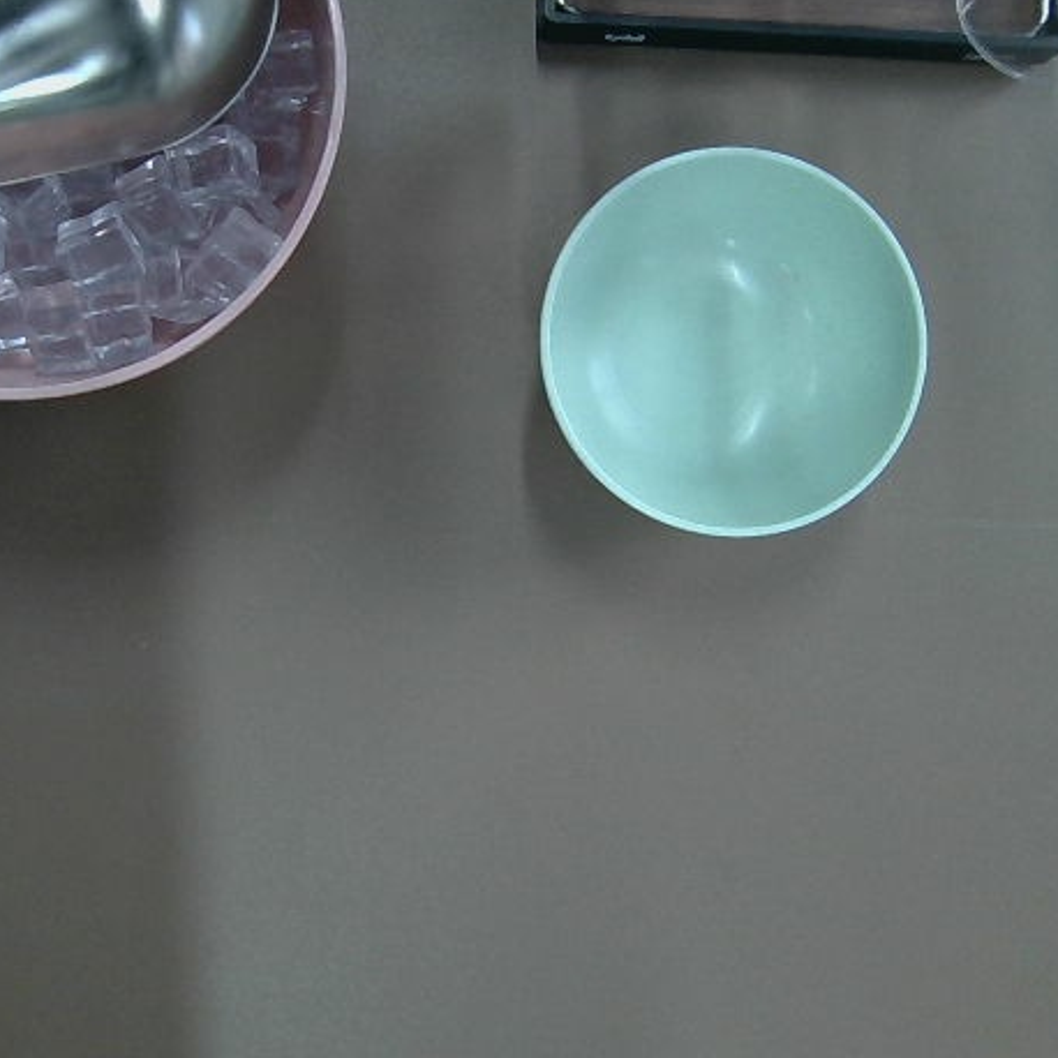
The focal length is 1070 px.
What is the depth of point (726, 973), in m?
0.41
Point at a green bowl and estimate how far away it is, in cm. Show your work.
Location: (735, 331)
Edge pixels: (733, 148), (733, 534)
Apparent span = 534 − 148 = 386 px
Actual span ≈ 13.6 cm
Depth = focal length × actual span / apparent span = 1070 × 13.6 / 386 = 37.7 cm
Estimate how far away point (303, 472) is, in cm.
41.5
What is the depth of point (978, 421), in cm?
43.0
